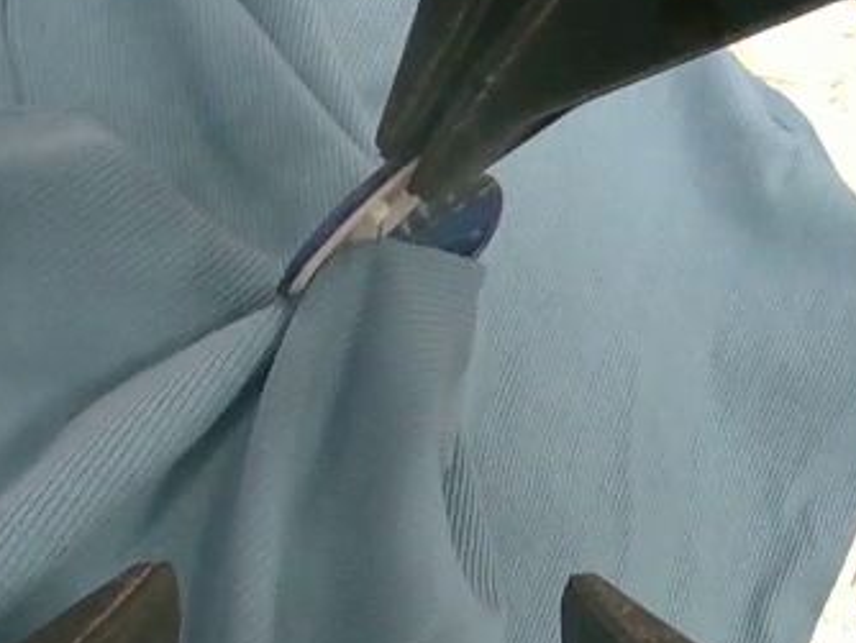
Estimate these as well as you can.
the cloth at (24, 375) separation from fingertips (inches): 3.0
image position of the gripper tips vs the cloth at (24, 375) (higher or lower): lower
